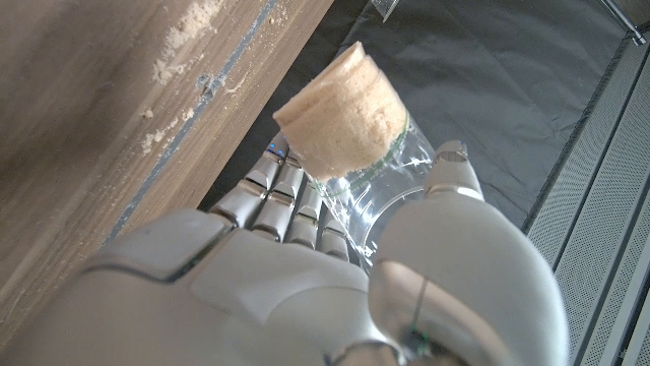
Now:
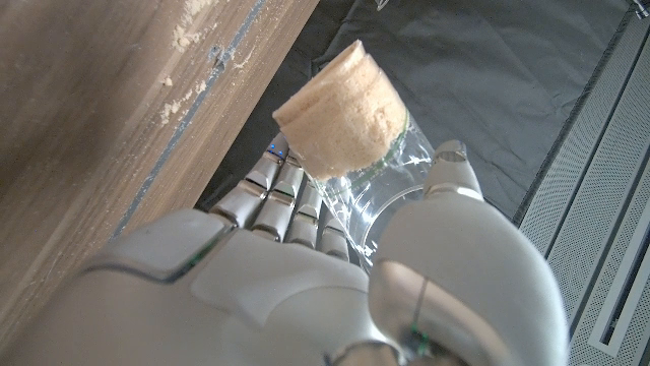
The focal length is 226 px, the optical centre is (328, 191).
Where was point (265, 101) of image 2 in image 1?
[261, 121]
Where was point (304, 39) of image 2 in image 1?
[302, 61]
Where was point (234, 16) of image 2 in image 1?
[223, 46]
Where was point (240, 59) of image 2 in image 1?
[232, 84]
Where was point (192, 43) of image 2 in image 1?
[176, 74]
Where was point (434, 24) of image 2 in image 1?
[431, 49]
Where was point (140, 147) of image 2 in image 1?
[119, 178]
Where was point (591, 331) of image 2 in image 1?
[599, 362]
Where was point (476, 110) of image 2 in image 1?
[474, 132]
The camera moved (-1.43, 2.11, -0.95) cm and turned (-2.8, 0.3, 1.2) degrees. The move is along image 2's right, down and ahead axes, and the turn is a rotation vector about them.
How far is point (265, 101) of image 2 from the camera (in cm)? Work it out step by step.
Match in image 1: (261, 121)
Lens distortion: small, but non-square pixels can throw off triangulation
Depth ≈ 54.1 cm
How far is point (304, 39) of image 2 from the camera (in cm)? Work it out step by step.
Match in image 1: (302, 61)
Lens distortion: small, but non-square pixels can throw off triangulation
Depth ≈ 54.0 cm
